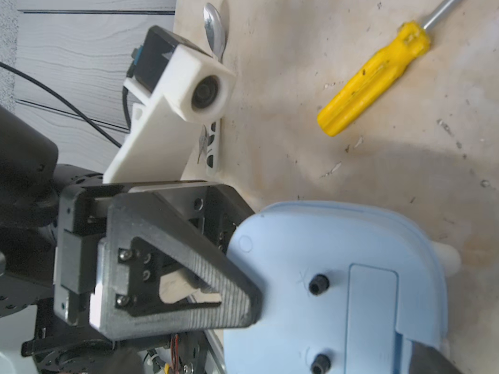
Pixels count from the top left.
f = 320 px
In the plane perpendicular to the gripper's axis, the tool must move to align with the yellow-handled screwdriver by 5 cm to the right and 6 cm up.
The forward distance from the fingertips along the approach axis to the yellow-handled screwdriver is 10 cm.
